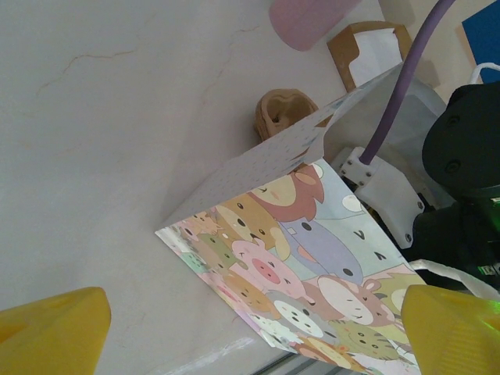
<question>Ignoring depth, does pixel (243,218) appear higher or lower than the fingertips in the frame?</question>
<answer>Higher</answer>
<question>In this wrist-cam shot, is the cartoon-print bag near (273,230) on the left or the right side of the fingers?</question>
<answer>Right</answer>
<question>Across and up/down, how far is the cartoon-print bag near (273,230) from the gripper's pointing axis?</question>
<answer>0.013m right, then 0.039m down</answer>
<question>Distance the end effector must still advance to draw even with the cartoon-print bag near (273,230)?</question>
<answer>0.097m</answer>
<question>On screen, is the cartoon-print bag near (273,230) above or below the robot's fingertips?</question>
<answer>Above</answer>
